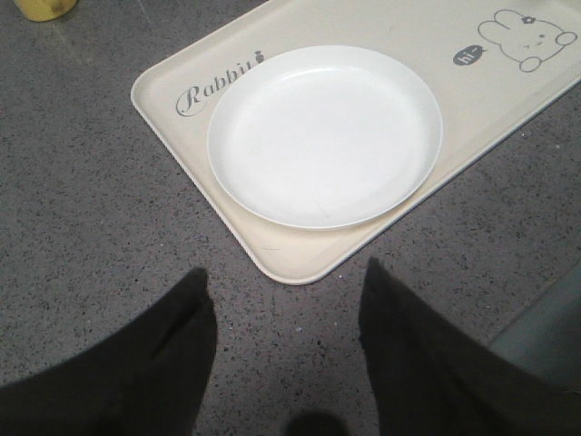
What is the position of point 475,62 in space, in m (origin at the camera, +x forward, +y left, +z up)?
(0.386, -0.158, 0.117)

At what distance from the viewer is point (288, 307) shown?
0.296 metres

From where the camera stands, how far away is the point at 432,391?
3.09 inches

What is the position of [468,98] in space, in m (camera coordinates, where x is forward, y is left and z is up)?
(0.366, -0.145, 0.081)

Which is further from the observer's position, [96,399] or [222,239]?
[222,239]

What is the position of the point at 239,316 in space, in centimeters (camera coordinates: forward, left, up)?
(29.7, 3.5, -7.9)

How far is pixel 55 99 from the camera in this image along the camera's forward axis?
1.431 ft

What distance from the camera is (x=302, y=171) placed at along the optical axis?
348 mm

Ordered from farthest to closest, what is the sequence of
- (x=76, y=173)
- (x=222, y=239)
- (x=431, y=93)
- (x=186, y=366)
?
(x=76, y=173)
(x=431, y=93)
(x=222, y=239)
(x=186, y=366)

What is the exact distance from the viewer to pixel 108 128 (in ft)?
1.331

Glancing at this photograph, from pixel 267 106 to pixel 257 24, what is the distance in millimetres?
116

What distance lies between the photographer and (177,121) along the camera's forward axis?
1.303 feet

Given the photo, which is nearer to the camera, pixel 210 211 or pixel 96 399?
pixel 96 399

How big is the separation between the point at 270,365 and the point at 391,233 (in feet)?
0.395

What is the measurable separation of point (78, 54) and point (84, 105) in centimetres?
7.9

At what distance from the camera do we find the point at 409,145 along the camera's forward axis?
1.131ft

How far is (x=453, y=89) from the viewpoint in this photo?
0.374 m

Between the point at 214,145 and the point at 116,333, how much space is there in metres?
0.283

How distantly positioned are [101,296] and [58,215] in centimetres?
8.8

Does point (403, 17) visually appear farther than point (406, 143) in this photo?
Yes

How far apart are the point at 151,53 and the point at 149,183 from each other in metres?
0.162

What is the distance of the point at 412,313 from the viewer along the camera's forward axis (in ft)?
0.303

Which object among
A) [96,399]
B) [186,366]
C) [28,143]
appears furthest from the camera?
[28,143]
